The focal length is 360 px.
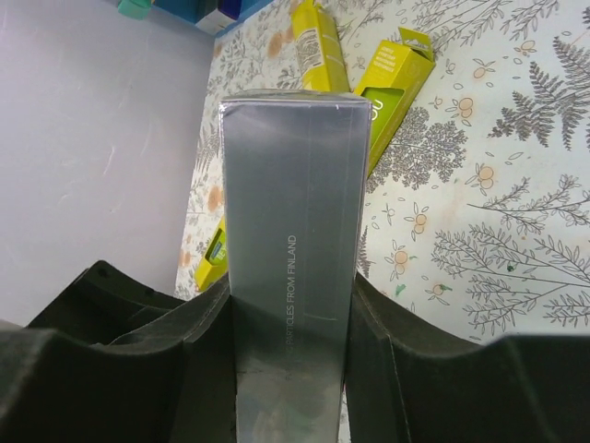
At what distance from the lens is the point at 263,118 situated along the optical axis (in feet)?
0.283

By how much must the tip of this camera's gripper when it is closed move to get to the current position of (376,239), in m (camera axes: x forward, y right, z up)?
(0.184, 0.076, 0.006)

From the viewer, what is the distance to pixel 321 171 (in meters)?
0.091

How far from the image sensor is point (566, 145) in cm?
22.3

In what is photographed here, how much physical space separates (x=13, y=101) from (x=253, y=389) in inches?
26.84

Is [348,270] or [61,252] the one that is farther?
[61,252]

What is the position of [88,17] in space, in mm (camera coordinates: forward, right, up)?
(620, -359, 360)

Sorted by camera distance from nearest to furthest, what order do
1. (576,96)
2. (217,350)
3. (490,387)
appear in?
(490,387), (217,350), (576,96)

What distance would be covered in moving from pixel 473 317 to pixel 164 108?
0.671 metres

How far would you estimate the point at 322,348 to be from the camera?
0.114 m

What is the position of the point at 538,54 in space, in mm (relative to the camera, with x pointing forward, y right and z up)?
(241, 164, 115)

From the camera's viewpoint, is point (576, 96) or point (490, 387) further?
point (576, 96)

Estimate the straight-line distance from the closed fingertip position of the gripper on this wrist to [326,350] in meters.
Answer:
0.042

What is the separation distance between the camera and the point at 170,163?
739mm

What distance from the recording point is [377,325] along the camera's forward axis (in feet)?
0.273

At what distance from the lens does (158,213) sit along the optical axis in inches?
29.08

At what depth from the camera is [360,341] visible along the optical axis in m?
0.088

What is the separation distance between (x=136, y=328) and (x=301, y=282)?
0.166m

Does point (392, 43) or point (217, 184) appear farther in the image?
point (217, 184)

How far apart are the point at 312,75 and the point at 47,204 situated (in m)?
0.526

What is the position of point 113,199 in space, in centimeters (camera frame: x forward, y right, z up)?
(68.5, -34.5, 4.9)

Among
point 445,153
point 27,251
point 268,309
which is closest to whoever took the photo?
point 268,309

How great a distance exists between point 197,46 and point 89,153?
305 mm

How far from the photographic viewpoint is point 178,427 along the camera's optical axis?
65 mm

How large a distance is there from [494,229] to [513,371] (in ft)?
0.818

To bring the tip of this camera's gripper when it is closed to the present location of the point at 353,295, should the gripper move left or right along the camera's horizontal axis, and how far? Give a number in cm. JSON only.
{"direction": "right", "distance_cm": 1.8}

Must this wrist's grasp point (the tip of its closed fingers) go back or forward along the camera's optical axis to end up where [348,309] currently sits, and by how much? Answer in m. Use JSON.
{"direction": "back", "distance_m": 0.044}
